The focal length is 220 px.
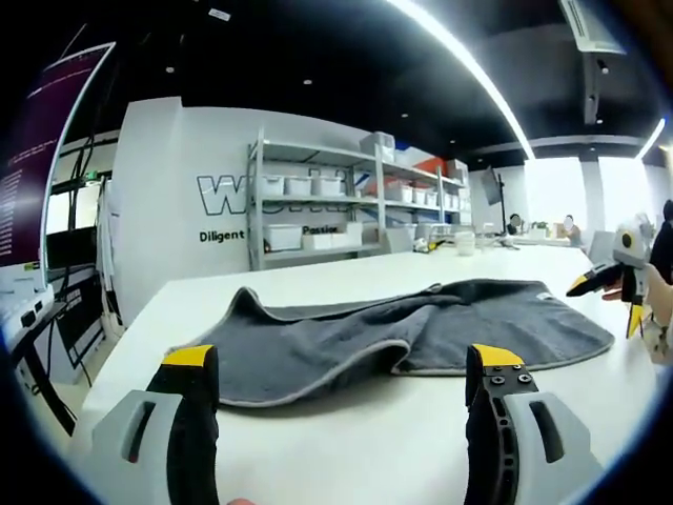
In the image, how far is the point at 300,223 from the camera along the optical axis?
2.804m

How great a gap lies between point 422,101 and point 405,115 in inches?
16.32

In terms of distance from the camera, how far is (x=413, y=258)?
1.131 metres

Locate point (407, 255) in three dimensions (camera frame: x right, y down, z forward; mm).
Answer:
(386, 21, 1253)

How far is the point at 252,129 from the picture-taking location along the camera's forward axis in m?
2.343

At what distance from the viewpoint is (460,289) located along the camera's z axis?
15.31 inches

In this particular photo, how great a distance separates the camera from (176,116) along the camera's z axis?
1.701 meters

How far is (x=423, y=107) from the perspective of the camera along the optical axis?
103.29 inches

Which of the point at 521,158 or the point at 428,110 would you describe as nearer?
the point at 428,110

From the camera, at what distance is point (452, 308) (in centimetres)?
36.6

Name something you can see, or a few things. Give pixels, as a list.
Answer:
- grey towel [420,331]

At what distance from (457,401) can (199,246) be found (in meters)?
2.594

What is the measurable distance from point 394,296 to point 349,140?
10.517 feet

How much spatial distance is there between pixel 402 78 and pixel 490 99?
1.560 m

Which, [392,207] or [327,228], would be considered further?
[392,207]

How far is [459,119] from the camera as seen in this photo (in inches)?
112.87

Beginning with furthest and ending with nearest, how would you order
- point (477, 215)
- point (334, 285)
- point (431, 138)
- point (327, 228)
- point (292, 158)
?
point (477, 215) → point (431, 138) → point (327, 228) → point (292, 158) → point (334, 285)

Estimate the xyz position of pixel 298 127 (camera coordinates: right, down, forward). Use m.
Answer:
(-0.579, -1.679, 2.673)
